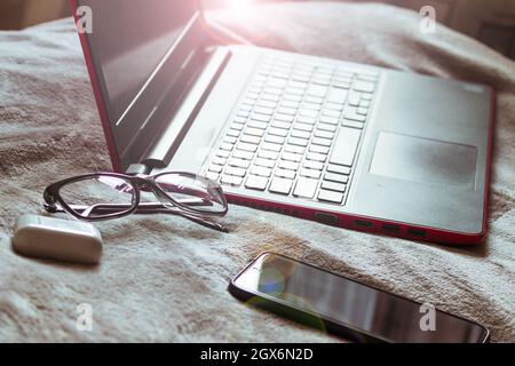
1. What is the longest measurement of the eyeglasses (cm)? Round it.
About 13 centimeters.
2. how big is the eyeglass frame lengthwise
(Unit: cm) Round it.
About 13 centimeters.
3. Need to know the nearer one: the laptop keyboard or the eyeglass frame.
The eyeglass frame.
